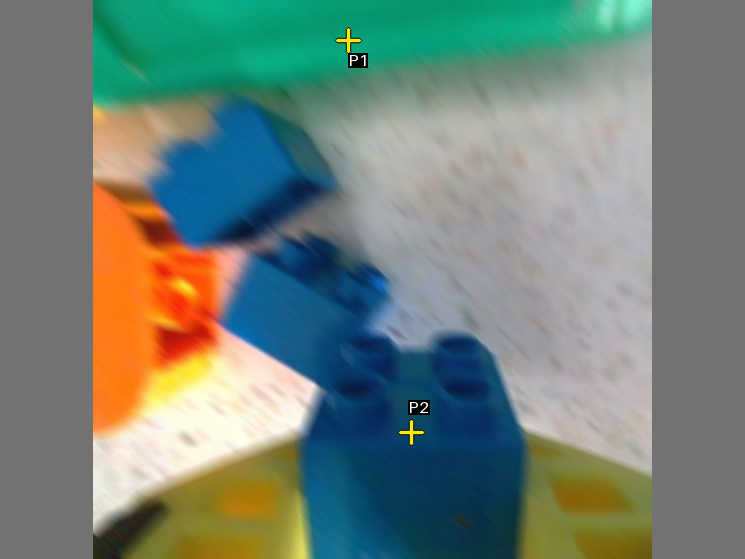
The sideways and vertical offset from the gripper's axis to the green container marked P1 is 1 centimetre left and 8 centimetres up.
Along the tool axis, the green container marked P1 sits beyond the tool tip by 3 centimetres.
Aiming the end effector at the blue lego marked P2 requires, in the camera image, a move up.
